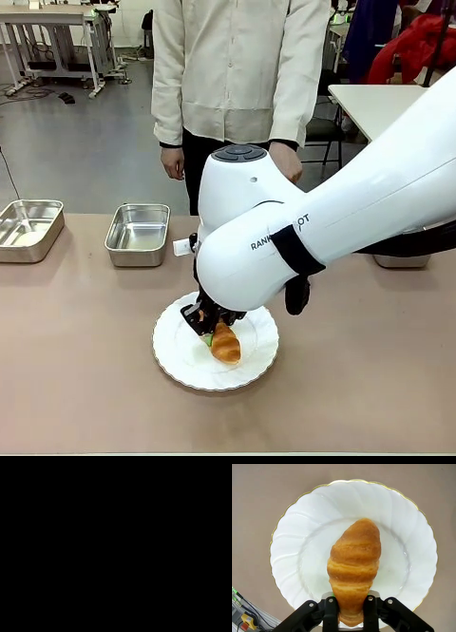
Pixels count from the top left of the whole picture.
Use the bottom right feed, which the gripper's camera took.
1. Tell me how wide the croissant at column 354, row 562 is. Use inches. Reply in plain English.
My estimate is 1.8 inches.
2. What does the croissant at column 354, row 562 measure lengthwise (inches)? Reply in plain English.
It's 3.5 inches long.
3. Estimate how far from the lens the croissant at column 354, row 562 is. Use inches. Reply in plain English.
4.2 inches.
